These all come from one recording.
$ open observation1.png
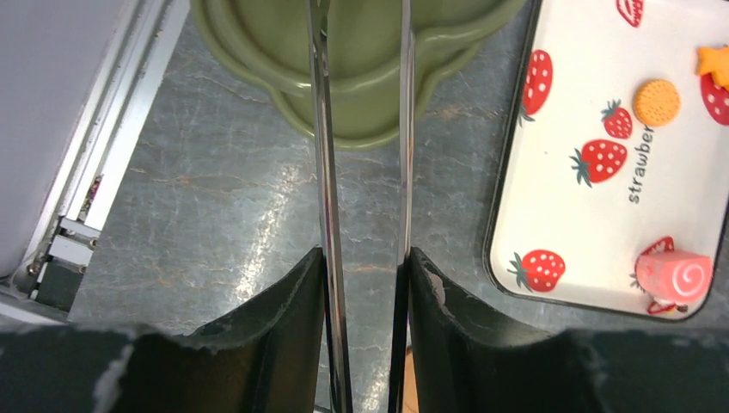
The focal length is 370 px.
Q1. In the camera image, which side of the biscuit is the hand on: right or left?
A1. Left

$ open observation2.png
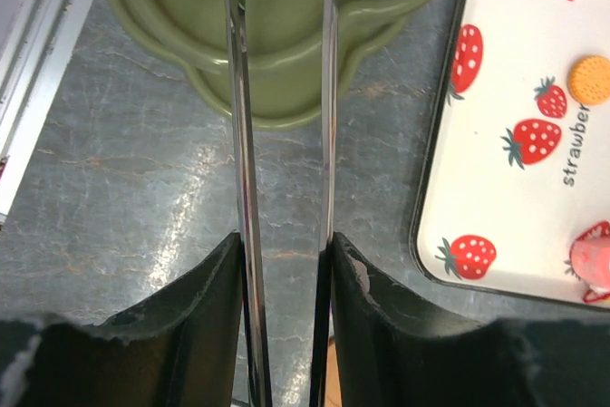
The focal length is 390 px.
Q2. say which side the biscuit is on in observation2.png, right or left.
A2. Right

